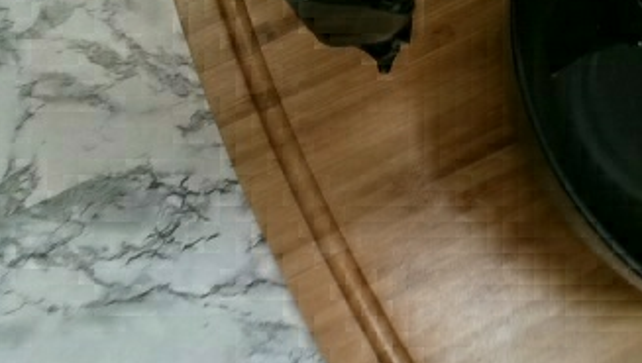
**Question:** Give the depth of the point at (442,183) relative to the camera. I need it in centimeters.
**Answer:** 21.4 cm

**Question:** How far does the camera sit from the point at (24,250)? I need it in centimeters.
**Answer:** 23.7 cm

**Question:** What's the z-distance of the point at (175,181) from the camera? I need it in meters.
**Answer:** 0.237 m

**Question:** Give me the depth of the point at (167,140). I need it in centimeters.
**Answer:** 24.0 cm

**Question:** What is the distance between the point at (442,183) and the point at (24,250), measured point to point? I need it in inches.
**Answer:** 6.2 in

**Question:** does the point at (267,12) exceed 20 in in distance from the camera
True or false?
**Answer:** false

